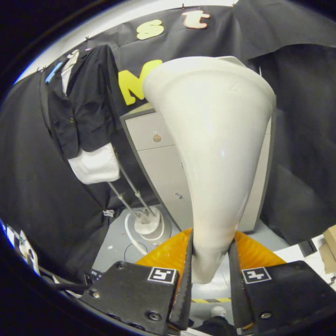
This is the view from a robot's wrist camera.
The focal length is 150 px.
Distance (the surface at (110, 205), the surface at (112, 223)) = 4.4 centimetres
the surface at (108, 233) z-depth = 23.4 centimetres
the surface at (110, 205) distance to camera = 28.6 centimetres
true distance the surface at (108, 233) to the surface at (122, 207) = 7.6 centimetres
